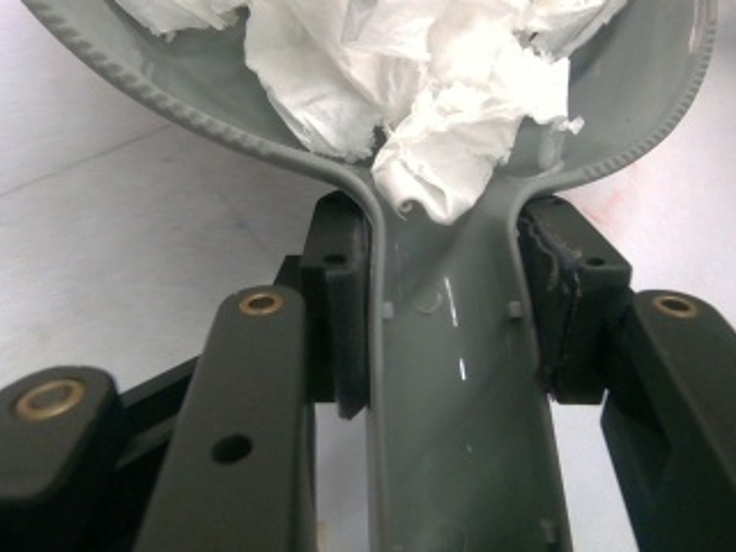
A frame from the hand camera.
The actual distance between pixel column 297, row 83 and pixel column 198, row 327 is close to 8 cm.
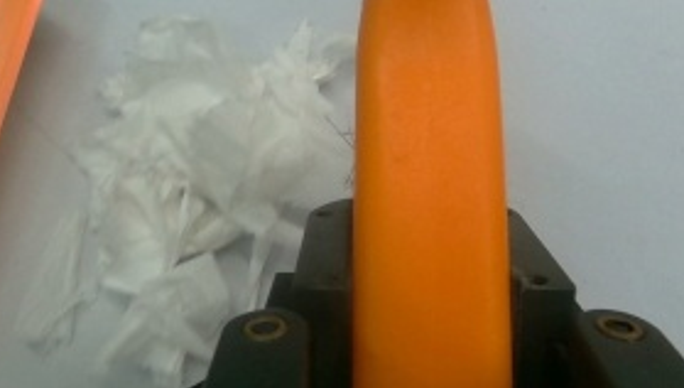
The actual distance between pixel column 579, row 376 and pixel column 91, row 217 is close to 20 cm.
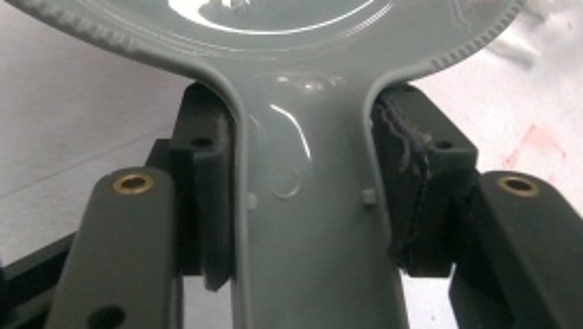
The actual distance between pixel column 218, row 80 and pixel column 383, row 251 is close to 5 cm.
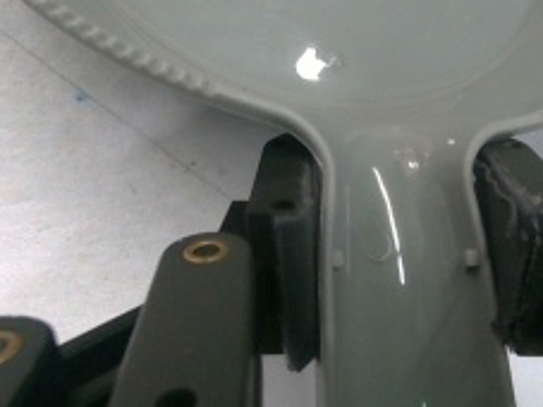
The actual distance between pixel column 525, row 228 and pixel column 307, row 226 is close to 3 cm.
